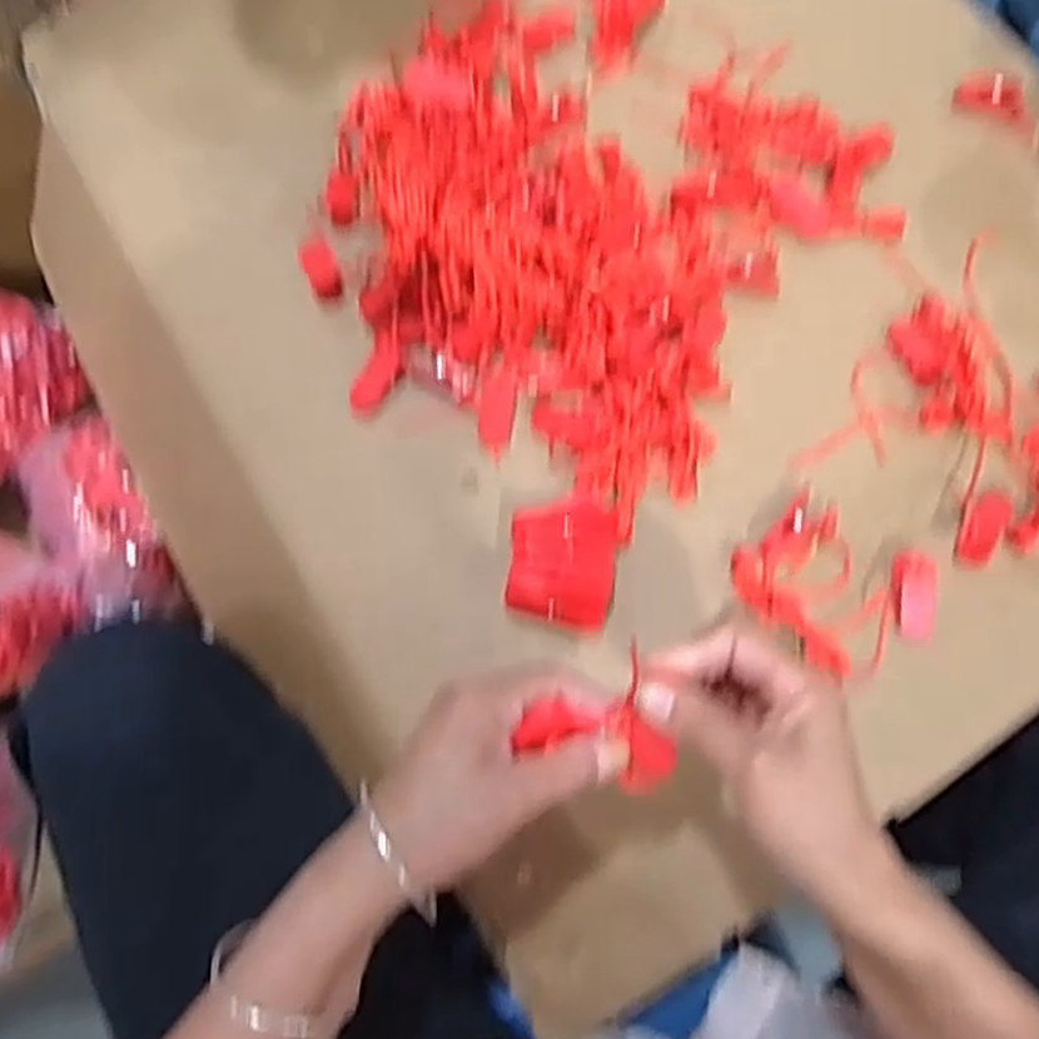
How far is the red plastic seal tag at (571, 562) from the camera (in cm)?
56.5
